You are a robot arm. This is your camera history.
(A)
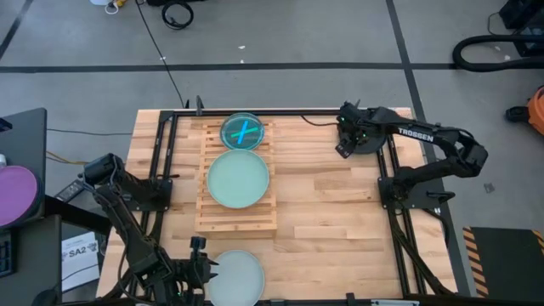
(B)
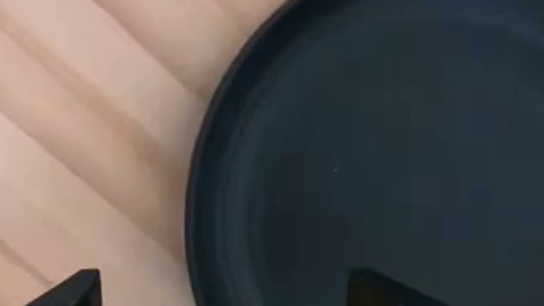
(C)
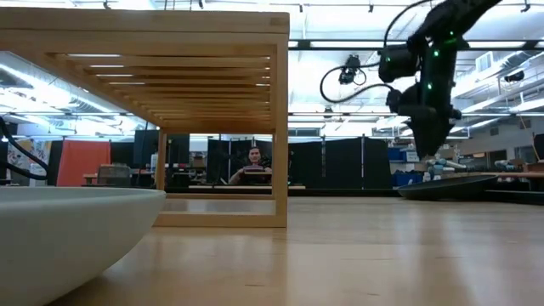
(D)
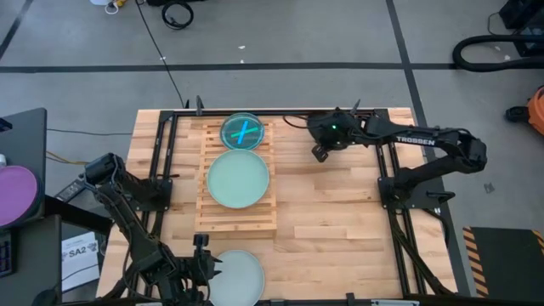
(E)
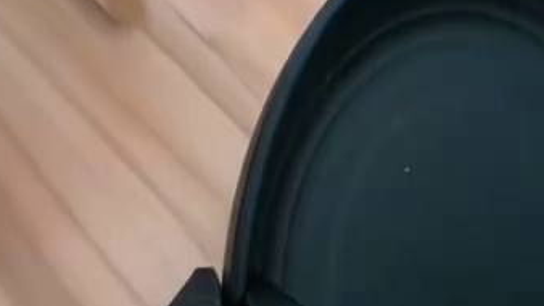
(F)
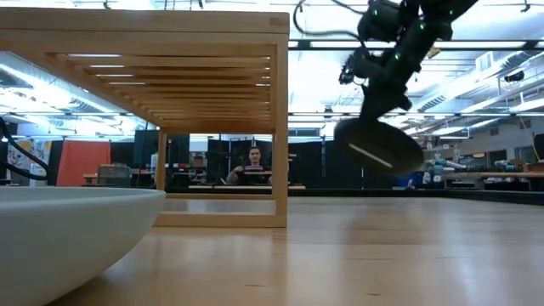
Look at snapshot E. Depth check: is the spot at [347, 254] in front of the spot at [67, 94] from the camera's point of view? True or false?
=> true
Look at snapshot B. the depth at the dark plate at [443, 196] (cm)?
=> The dark plate at [443, 196] sits about 22.0 cm away.
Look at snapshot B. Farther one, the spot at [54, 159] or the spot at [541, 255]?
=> The spot at [541, 255].
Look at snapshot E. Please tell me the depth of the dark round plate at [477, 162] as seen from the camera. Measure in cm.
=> Maybe 16.1 cm.
